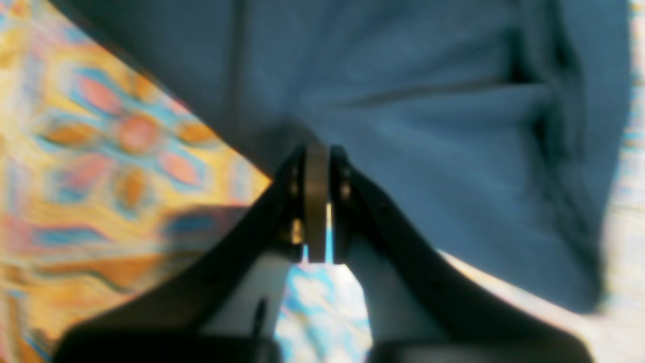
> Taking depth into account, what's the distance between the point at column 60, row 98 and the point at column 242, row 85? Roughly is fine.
roughly 6 centimetres
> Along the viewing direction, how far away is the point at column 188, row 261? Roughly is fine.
roughly 11 centimetres
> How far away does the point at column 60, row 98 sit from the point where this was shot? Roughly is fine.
roughly 10 centimetres
